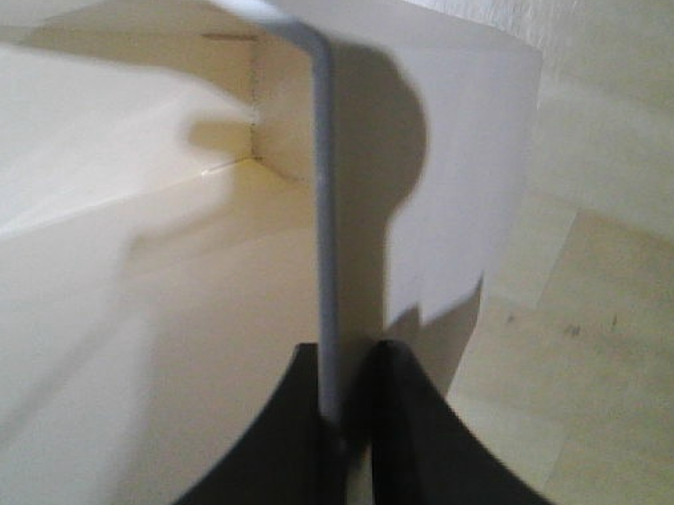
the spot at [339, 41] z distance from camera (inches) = 3.4
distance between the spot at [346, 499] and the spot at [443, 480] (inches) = 1.5
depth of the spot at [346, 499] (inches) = 4.3
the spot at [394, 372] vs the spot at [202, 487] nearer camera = spot at [202, 487]
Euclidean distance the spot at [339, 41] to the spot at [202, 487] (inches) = 2.2
